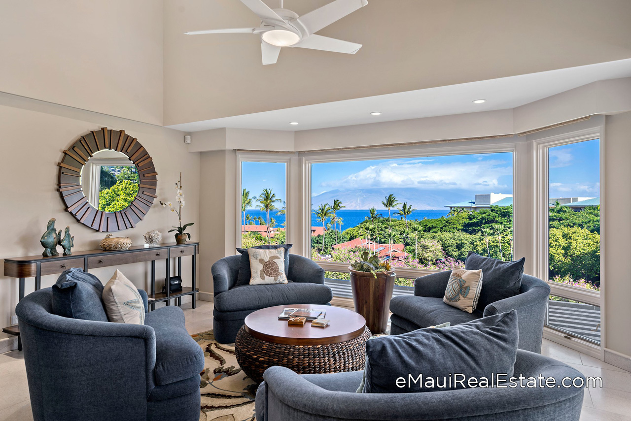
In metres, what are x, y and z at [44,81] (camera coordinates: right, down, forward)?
(-2.66, -1.26, 3.61)

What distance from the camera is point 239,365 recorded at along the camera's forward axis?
2578 millimetres

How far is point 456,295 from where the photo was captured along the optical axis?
308cm

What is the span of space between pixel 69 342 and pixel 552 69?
370cm

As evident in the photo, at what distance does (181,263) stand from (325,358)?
3326mm

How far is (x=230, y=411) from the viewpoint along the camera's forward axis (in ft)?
7.59

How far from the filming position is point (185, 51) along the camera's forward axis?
4.74 m

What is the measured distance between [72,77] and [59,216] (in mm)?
1460

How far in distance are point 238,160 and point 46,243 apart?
250 cm

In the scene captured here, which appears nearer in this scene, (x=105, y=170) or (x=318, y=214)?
(x=105, y=170)

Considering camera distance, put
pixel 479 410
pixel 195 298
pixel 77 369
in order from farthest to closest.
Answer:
pixel 195 298 → pixel 77 369 → pixel 479 410

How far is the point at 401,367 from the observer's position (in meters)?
1.08

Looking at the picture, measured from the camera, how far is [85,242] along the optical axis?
4.05 m

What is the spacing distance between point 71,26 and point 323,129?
3.01m

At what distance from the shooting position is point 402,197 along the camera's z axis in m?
4.76

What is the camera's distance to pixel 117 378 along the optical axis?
1.88 meters

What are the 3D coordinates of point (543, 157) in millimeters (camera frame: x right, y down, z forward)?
(2439, -571, 3949)

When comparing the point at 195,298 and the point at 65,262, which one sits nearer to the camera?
the point at 65,262

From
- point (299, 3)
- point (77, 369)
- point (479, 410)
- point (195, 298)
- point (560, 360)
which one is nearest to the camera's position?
point (479, 410)

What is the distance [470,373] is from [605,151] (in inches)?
125

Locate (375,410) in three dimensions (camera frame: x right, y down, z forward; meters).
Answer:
(0.16, 0.54, 0.99)

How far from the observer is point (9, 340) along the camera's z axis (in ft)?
11.2

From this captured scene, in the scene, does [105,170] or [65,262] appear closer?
[65,262]
